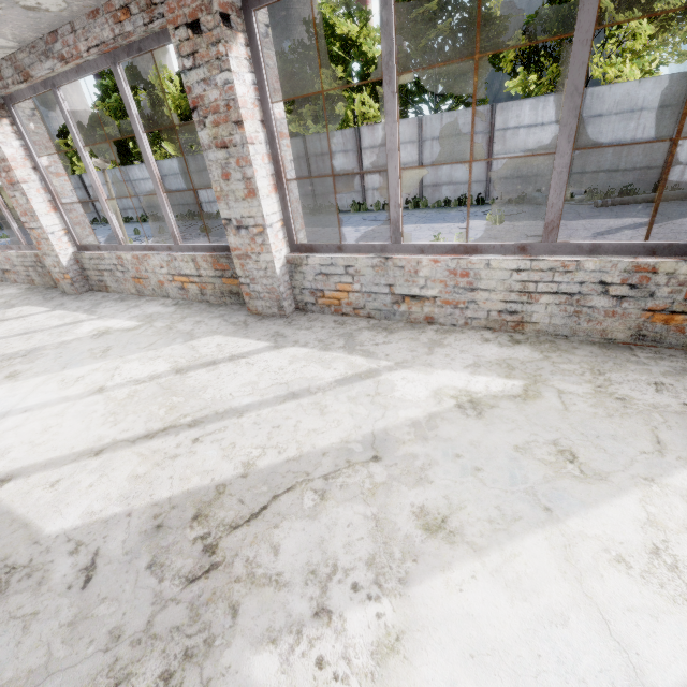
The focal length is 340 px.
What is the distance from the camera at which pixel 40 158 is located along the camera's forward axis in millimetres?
5305

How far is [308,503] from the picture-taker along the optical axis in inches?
74.4

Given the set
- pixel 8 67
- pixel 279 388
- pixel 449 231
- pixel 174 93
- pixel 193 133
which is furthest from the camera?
pixel 193 133

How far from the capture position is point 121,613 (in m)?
1.53

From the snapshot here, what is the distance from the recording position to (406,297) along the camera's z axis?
11.5 feet

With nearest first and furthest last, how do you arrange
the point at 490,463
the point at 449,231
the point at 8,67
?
the point at 490,463 < the point at 8,67 < the point at 449,231

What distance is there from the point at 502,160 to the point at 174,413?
657 inches

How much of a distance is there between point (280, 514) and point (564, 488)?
1497 millimetres

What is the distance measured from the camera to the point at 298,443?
7.53ft

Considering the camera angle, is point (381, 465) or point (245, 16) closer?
point (381, 465)

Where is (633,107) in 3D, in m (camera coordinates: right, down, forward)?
(10.35, -8.40, 12.24)

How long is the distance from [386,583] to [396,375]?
1.57 metres

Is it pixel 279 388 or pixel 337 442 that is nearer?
pixel 337 442

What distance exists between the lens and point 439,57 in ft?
54.1

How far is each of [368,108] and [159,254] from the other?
60.4ft

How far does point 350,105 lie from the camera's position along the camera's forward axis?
2056 cm

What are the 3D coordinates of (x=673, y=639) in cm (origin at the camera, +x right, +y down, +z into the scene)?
(119, 106, 123)

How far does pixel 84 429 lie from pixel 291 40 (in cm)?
10329

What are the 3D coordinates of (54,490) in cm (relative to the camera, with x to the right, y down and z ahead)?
(-186, 94, 220)

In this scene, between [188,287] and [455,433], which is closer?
[455,433]

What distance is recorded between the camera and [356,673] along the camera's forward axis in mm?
1256

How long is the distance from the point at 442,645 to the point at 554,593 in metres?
0.51

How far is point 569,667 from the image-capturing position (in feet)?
3.95
